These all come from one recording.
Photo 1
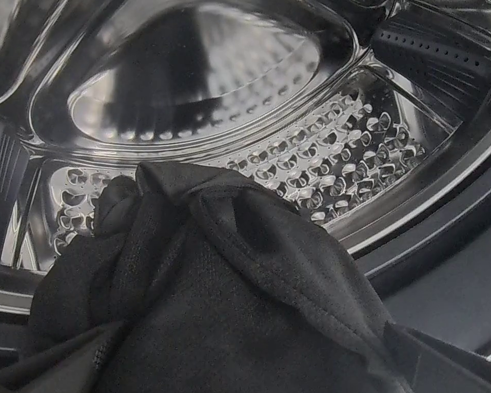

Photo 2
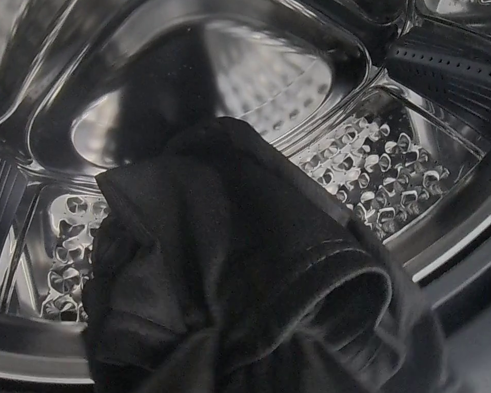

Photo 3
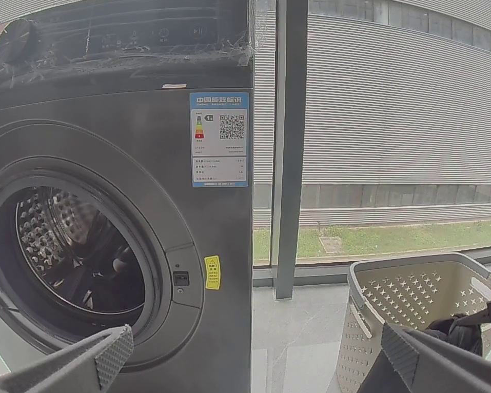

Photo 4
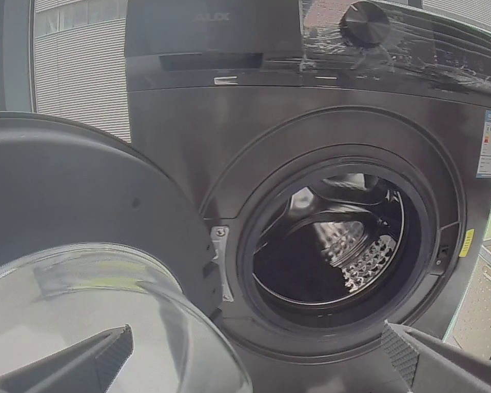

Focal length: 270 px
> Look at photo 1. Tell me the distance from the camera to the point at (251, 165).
31.7 cm.
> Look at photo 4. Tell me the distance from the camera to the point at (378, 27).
27.5 cm.
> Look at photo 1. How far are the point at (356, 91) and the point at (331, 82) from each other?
3.7 cm.
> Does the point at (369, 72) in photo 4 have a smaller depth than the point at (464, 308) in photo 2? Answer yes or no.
No.
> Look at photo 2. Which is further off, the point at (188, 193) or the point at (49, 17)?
The point at (49, 17).
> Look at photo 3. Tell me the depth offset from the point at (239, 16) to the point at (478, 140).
72.5 cm.
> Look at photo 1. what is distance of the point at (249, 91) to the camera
30.2 cm.
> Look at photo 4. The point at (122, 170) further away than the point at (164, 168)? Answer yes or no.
No.
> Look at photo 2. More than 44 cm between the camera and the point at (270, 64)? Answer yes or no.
No.
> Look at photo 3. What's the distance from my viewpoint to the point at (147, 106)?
28.3 cm.
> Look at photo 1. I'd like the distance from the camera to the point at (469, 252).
9.9 cm.
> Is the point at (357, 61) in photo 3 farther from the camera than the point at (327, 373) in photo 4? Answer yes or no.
Yes.
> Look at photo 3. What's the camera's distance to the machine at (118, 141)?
29.6 cm.
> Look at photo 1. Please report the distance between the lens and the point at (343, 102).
30.1 cm.
